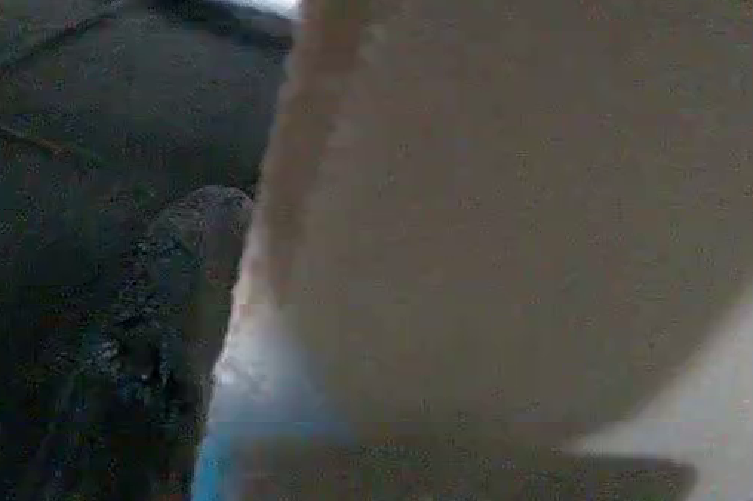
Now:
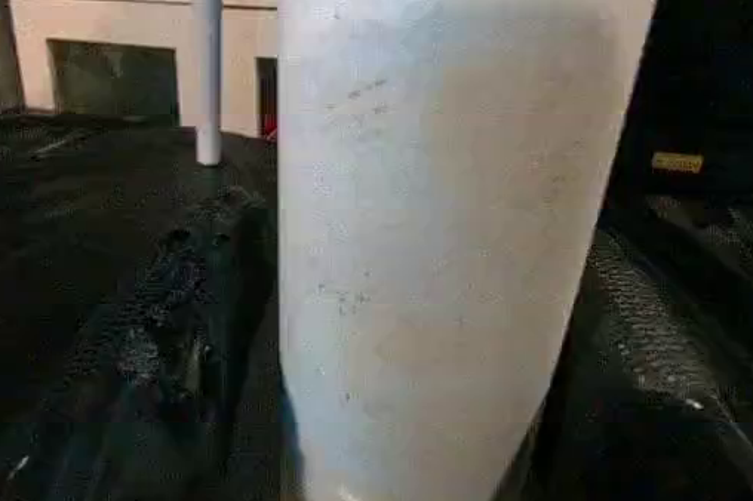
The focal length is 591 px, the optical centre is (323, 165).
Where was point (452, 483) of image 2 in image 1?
out of view
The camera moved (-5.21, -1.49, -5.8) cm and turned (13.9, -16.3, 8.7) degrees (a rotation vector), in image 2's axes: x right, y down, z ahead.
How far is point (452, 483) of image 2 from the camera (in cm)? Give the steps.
Same point in image 1: out of view, so can't triangulate
Estimated depth ≈ 7.4 cm
